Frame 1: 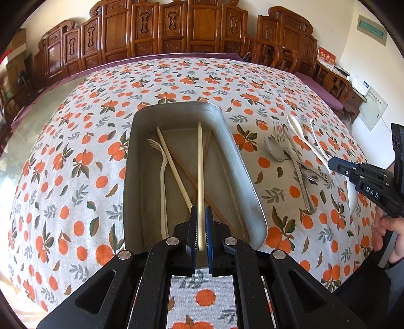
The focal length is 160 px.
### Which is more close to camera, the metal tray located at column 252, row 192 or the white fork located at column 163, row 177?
The metal tray, I think.

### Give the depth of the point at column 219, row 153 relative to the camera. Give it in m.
0.231 meters or so.

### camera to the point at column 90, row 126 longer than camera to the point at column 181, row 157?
yep

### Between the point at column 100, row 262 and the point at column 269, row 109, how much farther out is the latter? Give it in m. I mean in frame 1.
About 0.196 meters further away.

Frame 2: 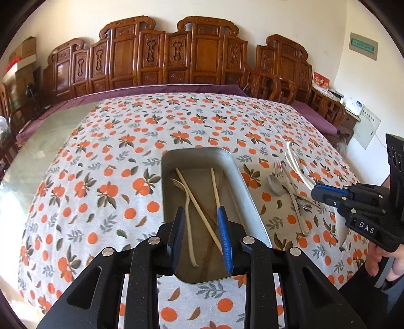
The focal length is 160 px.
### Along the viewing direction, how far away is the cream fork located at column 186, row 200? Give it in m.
It's roughly 0.247 meters from the lens.

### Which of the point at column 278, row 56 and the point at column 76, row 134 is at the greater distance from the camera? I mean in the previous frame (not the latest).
I think the point at column 278, row 56.

